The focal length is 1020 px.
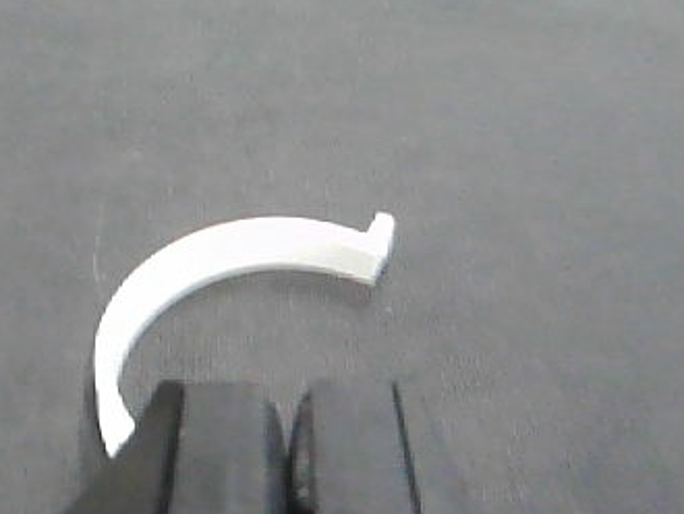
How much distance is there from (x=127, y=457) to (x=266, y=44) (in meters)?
0.570

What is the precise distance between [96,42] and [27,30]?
0.153 ft

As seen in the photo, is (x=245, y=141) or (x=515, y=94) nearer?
(x=245, y=141)

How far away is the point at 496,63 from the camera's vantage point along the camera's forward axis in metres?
0.655

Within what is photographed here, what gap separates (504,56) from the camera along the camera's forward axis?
661 millimetres

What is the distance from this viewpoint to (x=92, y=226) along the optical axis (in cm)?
50.3

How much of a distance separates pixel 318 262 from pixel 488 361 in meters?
0.091

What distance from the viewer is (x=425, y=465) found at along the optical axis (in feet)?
0.324

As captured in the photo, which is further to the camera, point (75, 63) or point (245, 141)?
point (75, 63)

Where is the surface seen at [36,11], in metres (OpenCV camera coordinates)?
(-0.201, -0.161, 0.653)

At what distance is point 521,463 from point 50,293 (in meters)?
0.217

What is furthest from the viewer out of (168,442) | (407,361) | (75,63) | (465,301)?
(75,63)

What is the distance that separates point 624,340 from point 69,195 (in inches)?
10.89

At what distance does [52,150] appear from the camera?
54.5 cm

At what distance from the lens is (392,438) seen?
0.331 feet

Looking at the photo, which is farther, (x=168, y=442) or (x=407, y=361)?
(x=407, y=361)

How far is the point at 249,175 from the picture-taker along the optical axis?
0.545 m

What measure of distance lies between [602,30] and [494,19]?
0.072m

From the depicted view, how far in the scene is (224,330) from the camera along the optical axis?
46.0 centimetres

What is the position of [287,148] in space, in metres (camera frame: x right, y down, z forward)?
(-0.031, -0.060, 0.566)

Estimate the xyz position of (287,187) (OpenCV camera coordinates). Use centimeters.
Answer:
(-2.9, -3.7, 54.0)

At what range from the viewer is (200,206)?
0.522m

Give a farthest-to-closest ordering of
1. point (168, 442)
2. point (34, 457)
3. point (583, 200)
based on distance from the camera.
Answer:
1. point (583, 200)
2. point (34, 457)
3. point (168, 442)
